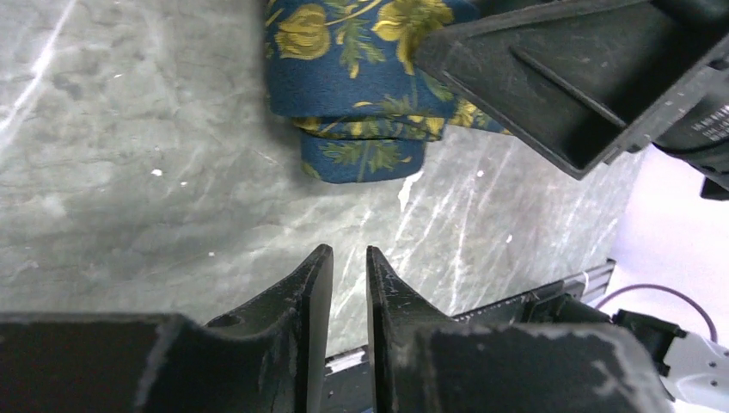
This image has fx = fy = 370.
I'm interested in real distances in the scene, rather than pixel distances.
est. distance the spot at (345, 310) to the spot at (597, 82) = 185 mm.
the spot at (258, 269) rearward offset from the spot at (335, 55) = 56 mm.
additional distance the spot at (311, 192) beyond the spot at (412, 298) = 106 mm.
